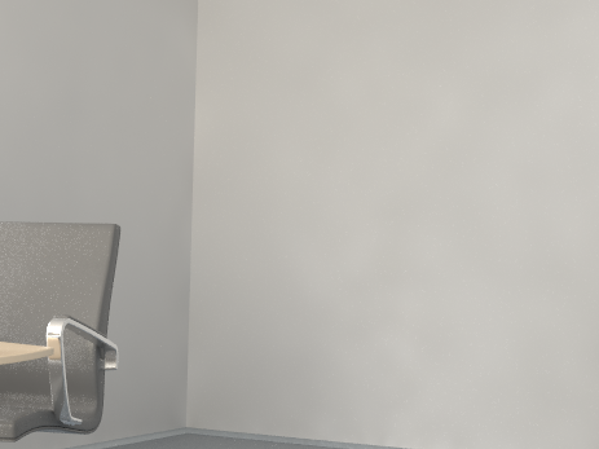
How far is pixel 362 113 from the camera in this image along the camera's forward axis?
6.40m

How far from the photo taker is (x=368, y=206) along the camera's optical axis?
6.34 meters

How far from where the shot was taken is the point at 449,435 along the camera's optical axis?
604 cm

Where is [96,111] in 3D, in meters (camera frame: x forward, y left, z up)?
(6.01, 1.05, 0.58)

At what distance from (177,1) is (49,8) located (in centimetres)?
118

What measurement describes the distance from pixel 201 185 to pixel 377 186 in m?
1.13

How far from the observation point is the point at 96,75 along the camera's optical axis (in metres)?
6.02

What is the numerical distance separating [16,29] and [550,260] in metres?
2.86

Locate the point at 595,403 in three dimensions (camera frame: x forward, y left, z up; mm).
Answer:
(5719, -1489, -897)

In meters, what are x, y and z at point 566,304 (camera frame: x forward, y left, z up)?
(5.82, -1.35, -0.41)

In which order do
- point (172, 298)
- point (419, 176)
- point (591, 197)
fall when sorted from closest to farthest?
point (591, 197) → point (419, 176) → point (172, 298)

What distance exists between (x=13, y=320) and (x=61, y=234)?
0.94 feet

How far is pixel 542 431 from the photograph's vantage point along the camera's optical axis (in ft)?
19.1

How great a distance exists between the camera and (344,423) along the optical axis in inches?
249

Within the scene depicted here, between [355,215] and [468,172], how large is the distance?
685mm

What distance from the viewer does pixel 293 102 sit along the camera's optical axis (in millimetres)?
6593

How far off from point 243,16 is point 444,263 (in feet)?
6.23

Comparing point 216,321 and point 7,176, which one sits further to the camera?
point 216,321

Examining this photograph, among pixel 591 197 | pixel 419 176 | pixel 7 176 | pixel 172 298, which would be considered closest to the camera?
pixel 7 176

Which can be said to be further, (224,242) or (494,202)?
(224,242)

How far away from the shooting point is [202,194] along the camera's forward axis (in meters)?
6.83

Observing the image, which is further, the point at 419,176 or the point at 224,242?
the point at 224,242

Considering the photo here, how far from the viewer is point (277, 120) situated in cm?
663
